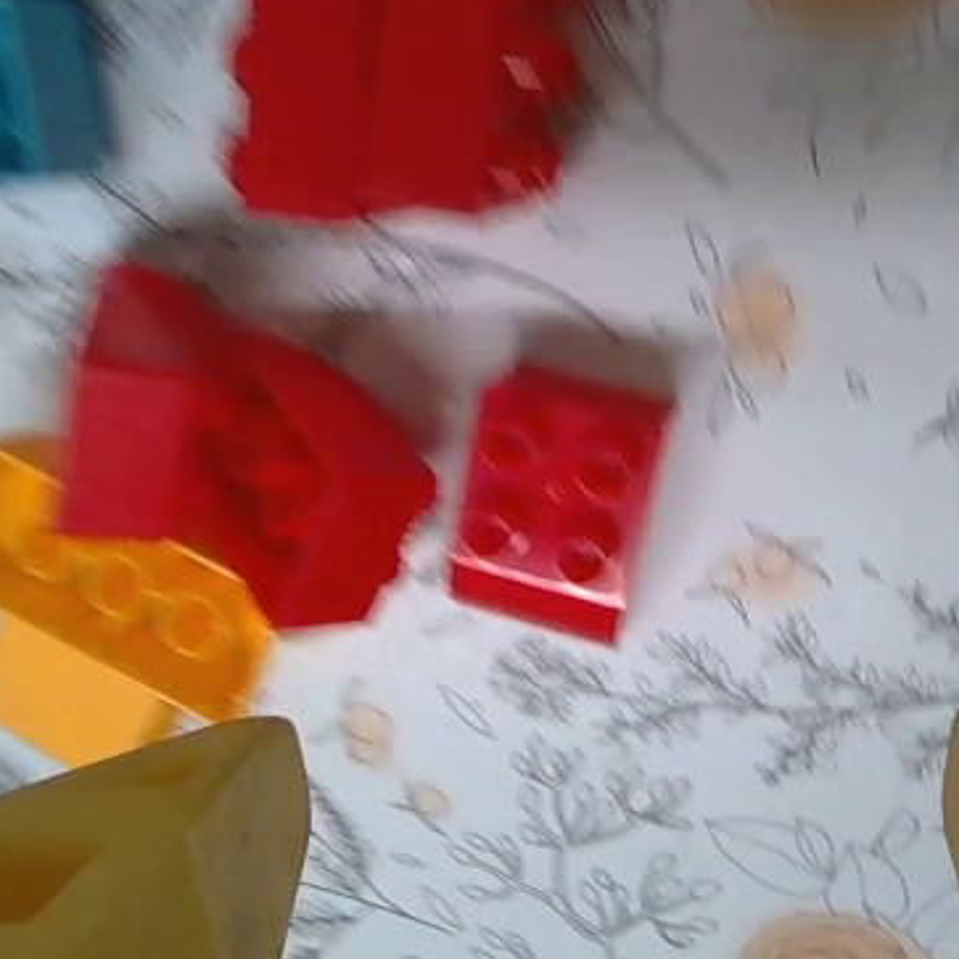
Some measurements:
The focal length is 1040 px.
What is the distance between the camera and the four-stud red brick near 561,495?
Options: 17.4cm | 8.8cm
17.4cm
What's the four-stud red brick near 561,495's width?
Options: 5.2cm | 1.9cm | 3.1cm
3.1cm
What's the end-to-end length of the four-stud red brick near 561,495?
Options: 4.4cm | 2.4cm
4.4cm
